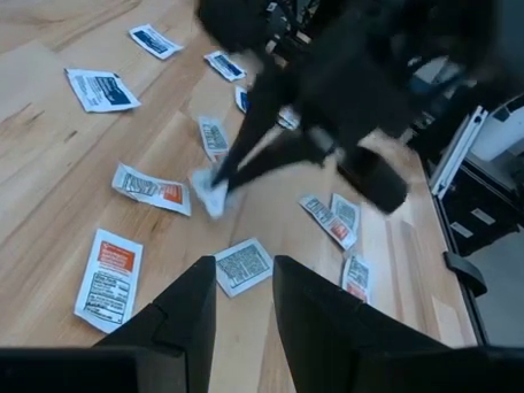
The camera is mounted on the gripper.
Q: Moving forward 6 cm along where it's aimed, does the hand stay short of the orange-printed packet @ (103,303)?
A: yes
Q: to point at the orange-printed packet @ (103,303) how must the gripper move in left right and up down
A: The move is 6.9 cm to the left and 6.1 cm down.
